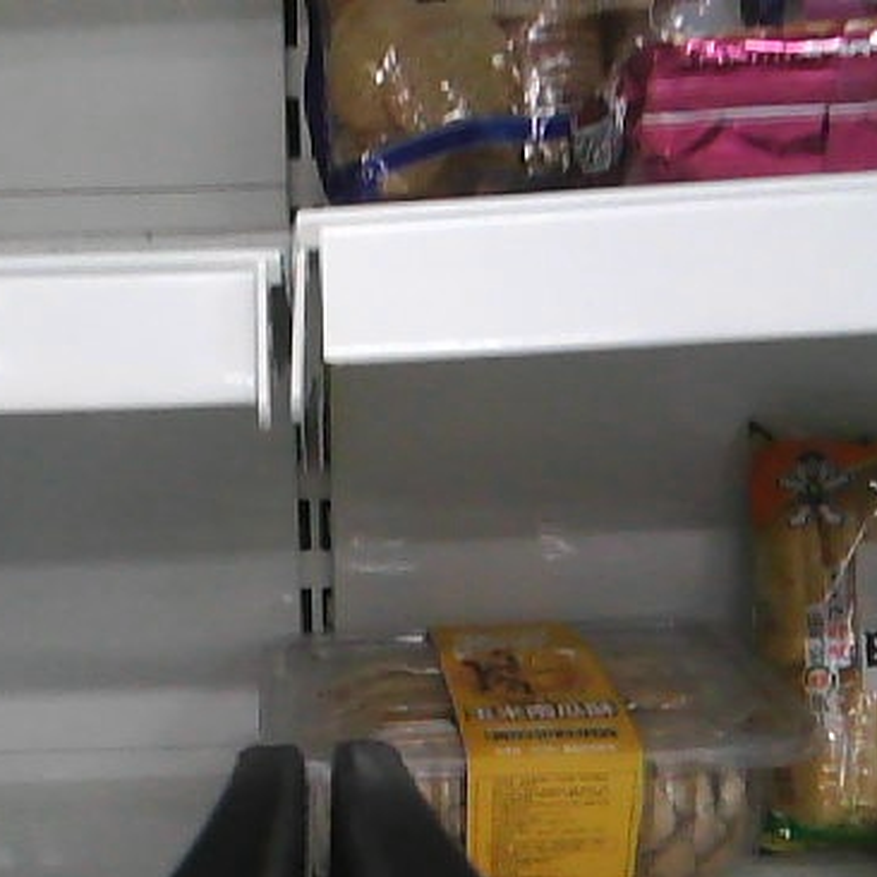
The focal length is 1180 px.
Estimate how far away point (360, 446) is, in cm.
61.7
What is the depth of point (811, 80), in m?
0.322
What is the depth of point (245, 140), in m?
0.579
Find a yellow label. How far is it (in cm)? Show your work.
Position in the image: (547, 732)
Edge pixels: (468, 780), (641, 751)
Span in the image = √((641 - 468)² + (780 - 751)²) = 175 px
Actual span ≈ 7.1 cm
Depth = focal length · actual span / span in the image = 1180 · 7.1 / 175 = 47.9 cm
